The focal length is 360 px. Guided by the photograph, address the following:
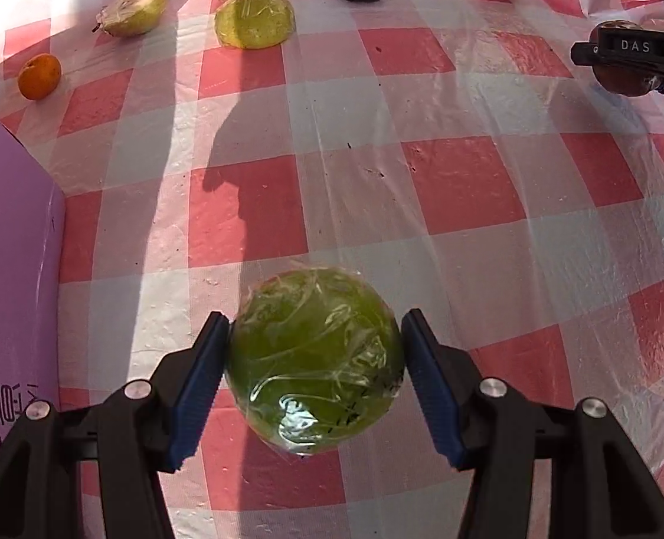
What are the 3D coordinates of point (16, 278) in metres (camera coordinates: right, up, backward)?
(-0.142, -0.009, -0.120)

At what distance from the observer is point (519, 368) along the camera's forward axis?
0.478ft

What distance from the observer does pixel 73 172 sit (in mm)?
181

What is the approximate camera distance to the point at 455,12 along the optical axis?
236 mm

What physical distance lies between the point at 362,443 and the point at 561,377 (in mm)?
98

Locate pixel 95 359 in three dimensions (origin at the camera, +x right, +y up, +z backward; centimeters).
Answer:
(-11.3, -4.7, -14.5)

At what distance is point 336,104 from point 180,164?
9.6cm

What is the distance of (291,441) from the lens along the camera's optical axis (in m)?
0.10

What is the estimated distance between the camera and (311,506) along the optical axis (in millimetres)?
128

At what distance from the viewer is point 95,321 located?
0.15 meters

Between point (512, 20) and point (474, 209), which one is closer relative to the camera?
point (474, 209)

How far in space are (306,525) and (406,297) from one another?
109 mm

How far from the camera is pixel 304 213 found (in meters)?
0.17

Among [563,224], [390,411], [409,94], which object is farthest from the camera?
[409,94]

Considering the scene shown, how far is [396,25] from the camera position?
0.23 m

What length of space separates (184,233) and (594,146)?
0.851ft

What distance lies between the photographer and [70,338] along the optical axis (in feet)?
0.48

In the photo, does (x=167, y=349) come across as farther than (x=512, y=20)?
No

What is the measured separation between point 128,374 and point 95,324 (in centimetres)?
3.2

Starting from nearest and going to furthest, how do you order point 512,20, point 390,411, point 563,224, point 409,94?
point 390,411 → point 563,224 → point 409,94 → point 512,20

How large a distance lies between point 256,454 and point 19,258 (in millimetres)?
139

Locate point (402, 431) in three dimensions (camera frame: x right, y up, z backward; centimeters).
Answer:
(2.9, -6.8, -13.9)
